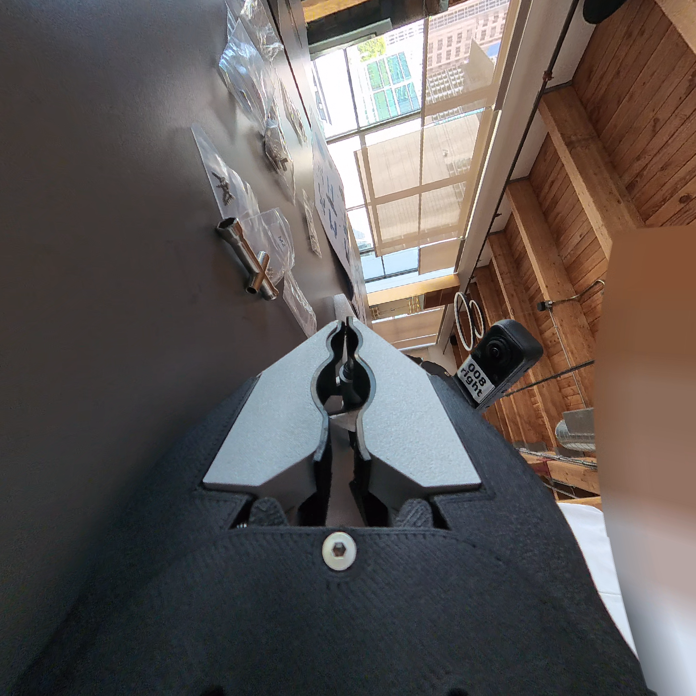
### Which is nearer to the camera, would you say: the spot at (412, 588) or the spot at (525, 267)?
the spot at (412, 588)

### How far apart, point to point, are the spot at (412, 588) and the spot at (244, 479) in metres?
about 0.04 m

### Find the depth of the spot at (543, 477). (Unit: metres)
about 4.17 m

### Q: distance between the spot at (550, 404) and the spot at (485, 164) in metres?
about 3.59 m

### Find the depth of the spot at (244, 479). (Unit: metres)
about 0.07 m

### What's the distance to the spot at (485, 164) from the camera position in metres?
about 3.93 m

